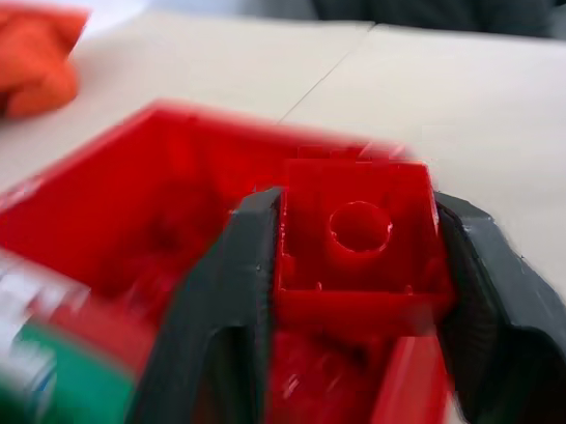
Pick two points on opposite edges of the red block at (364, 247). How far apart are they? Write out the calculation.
Physical size ≈ 3.6 cm
Edge pixels: (364, 162), (364, 335)
Size in the image = 335 - 162 = 173 px
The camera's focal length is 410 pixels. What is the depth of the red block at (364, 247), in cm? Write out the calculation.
Distance = focal length * physical size / size in the image = 410 * 3.6 / 173 = 8.5 cm
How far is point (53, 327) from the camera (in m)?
0.128
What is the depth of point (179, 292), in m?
0.063
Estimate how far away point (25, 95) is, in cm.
41.5
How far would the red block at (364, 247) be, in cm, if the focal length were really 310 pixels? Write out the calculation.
Distance = focal length * physical size / size in the image = 310 * 3.6 / 173 = 6.5 cm
